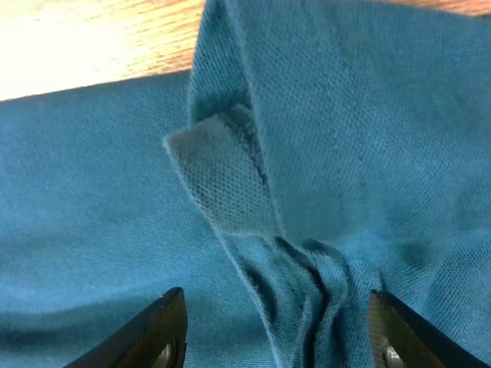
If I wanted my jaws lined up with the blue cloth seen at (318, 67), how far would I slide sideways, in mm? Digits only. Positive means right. +11
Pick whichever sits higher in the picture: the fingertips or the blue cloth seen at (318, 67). the blue cloth seen at (318, 67)
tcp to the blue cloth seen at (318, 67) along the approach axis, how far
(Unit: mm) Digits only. 38
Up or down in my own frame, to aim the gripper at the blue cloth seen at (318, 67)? up
